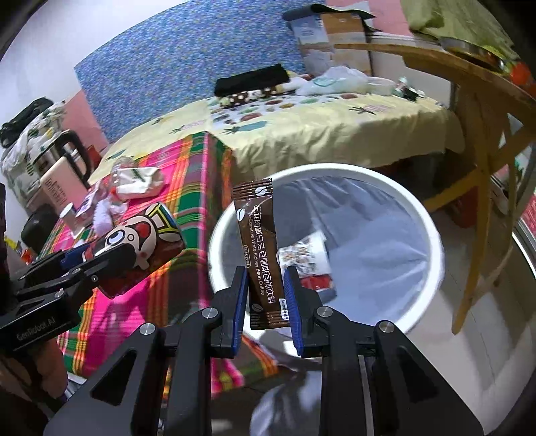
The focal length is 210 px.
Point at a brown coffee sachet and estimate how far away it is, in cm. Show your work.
Location: (252, 197)
Opposite edges: (244, 256), (277, 252)
Size in pixels = √((277 − 244)² + (256 − 252)²) = 33 px
True size ≈ 1.9 cm
Distance from the camera = focal length × true size ÷ size in pixels = 210 × 1.9 ÷ 33 = 12.1 cm
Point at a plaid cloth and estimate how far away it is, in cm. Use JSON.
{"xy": [194, 165], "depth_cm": 36.8}
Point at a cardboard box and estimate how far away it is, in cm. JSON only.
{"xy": [319, 56], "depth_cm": 91.2}
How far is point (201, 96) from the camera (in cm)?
121.4
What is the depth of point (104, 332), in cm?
15.8
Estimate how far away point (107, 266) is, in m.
0.10
